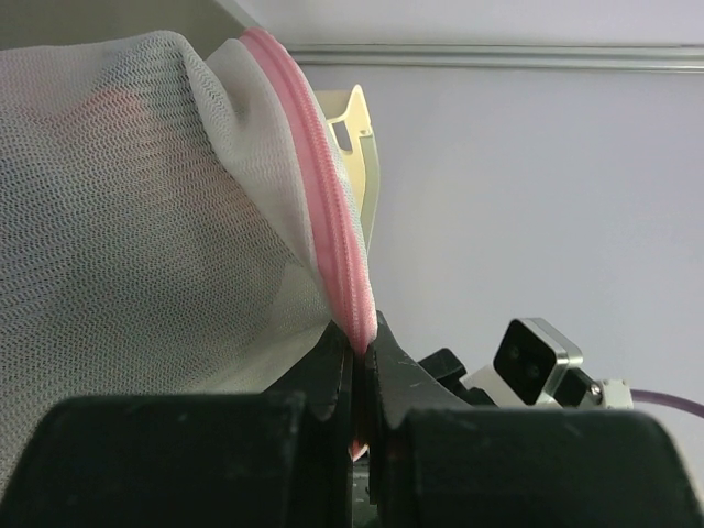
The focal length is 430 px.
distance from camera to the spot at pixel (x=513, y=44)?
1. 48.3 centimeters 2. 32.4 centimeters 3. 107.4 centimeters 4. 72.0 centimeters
4
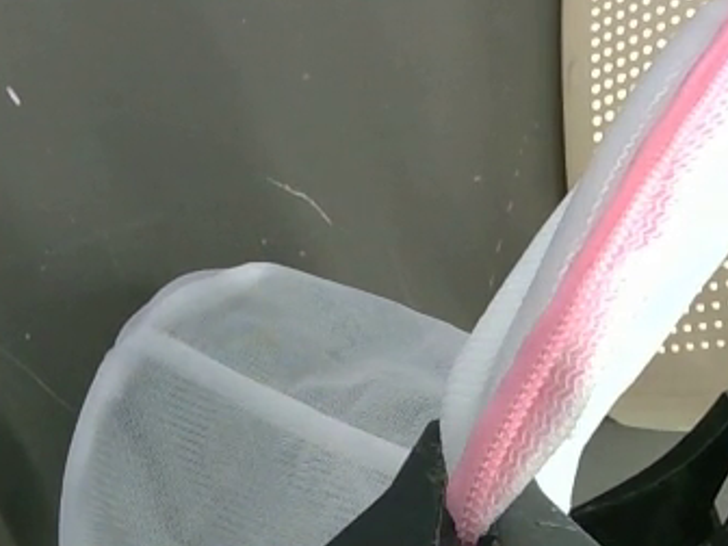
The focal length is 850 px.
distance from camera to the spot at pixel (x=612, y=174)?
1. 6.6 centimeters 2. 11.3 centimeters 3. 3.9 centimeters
2
